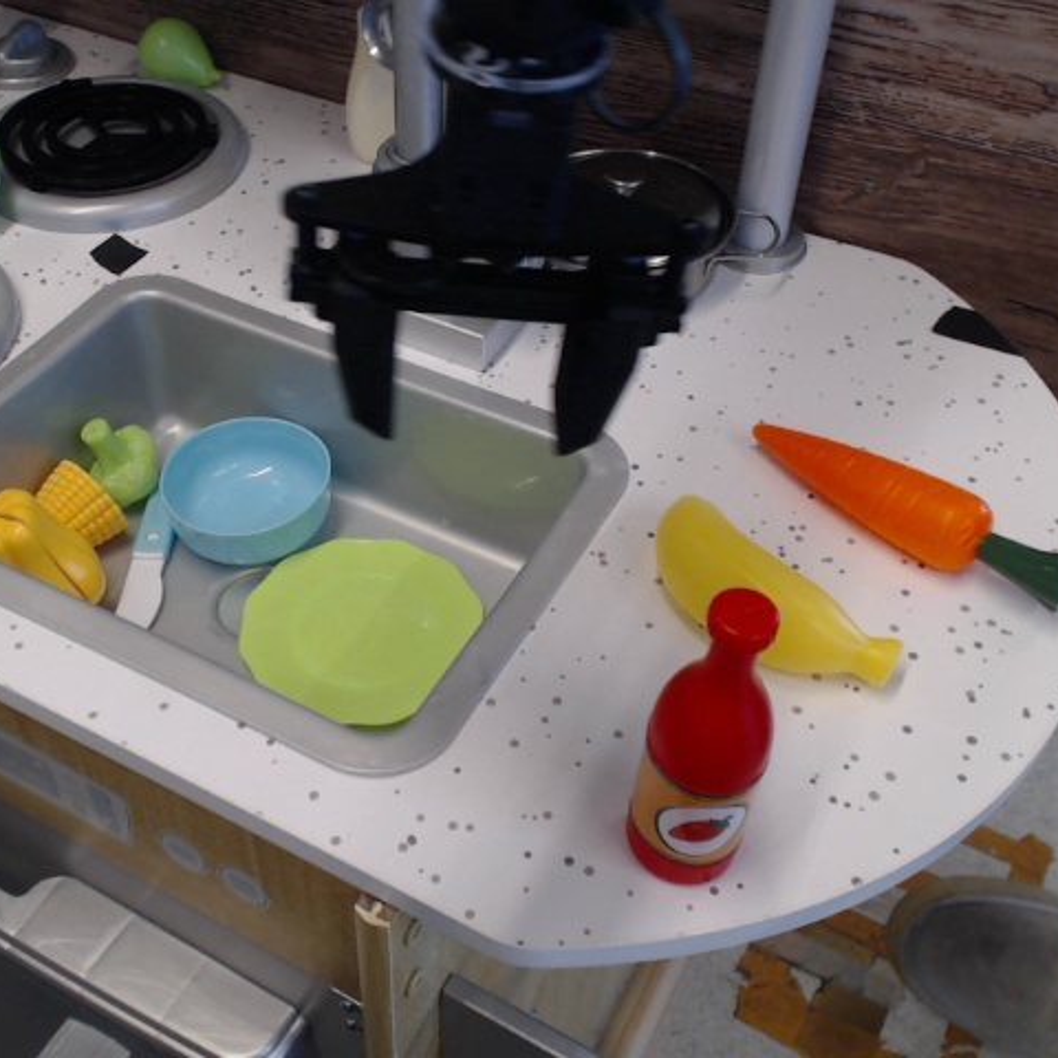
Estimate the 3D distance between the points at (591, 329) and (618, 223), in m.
0.03
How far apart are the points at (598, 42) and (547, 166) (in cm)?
2.8
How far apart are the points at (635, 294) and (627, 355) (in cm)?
1.6
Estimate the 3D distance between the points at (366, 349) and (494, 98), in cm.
7.8
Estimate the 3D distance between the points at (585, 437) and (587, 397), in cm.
1.5
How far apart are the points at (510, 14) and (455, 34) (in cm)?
1.7
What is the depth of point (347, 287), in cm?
32.3
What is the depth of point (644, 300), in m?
0.33
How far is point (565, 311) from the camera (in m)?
0.34
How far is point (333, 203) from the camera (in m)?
0.32
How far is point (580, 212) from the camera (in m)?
0.33
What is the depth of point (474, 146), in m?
0.30
